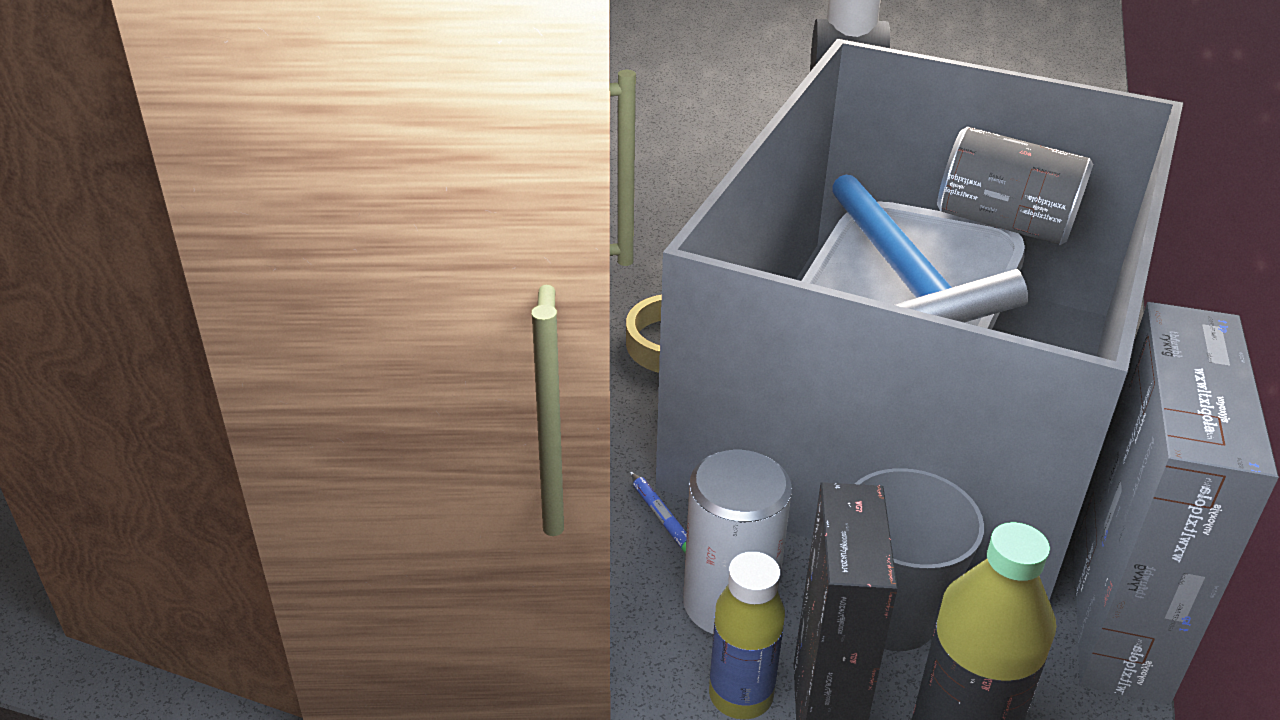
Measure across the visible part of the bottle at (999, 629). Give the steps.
Actual size ≈ 6.1 cm
Edges: (939, 614), (1051, 643)
Size in pixels = √((1051 - 939)² + (643 - 614)²) = 116 px
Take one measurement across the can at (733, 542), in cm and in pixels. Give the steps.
Actual size ≈ 6.4 cm
Edges: (686, 540), (784, 545)
Size in pixels = √((784 - 686)² + (545 - 540)²) = 98 px
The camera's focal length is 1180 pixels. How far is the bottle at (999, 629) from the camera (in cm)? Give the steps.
Depth = focal length × actual size / size in pixels = 1180 × 6.1 / 116 = 62.1 cm
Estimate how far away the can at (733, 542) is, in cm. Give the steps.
Depth = focal length × actual size / size in pixels = 1180 × 6.4 / 98 = 77.1 cm
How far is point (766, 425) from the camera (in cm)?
84.5
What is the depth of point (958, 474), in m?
0.797
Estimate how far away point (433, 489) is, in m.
0.622
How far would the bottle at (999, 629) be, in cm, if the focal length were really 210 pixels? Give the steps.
Depth = focal length × actual size / size in pixels = 210 × 6.1 / 116 = 11.0 cm
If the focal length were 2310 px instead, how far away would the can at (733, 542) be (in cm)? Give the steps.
Depth = focal length × actual size / size in pixels = 2310 × 6.4 / 98 = 150.9 cm
